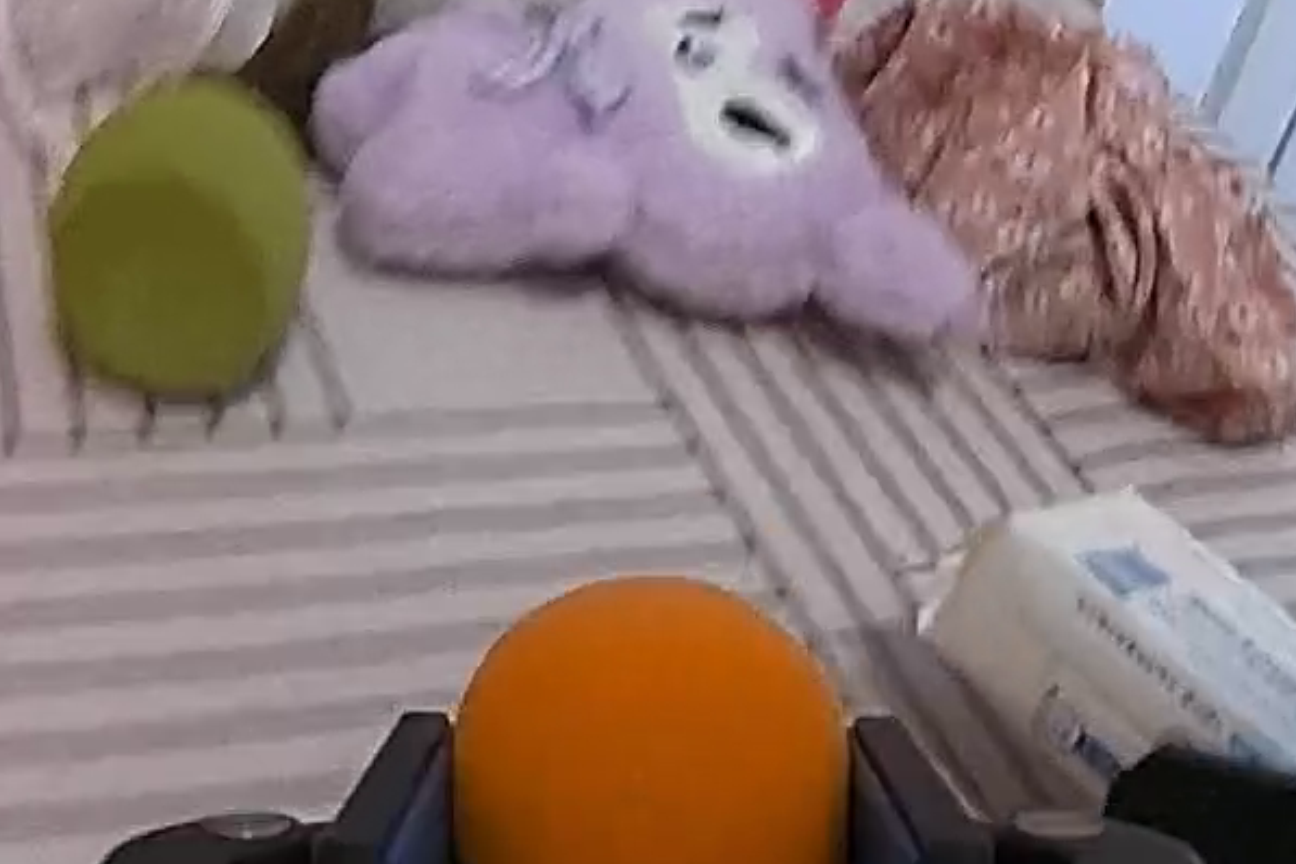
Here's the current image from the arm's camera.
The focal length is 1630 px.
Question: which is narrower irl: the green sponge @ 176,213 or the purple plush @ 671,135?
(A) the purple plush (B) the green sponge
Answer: B

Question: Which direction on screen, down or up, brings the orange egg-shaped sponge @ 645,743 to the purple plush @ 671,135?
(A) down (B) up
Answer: B

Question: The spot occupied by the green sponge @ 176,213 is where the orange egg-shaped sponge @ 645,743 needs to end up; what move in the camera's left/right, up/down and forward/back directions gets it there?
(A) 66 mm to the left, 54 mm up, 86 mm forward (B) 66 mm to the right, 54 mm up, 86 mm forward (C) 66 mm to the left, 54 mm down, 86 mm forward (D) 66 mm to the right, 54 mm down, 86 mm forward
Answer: A

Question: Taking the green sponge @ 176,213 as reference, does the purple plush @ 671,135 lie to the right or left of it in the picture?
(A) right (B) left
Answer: A

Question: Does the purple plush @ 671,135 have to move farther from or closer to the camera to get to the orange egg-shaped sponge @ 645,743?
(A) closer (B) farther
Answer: A

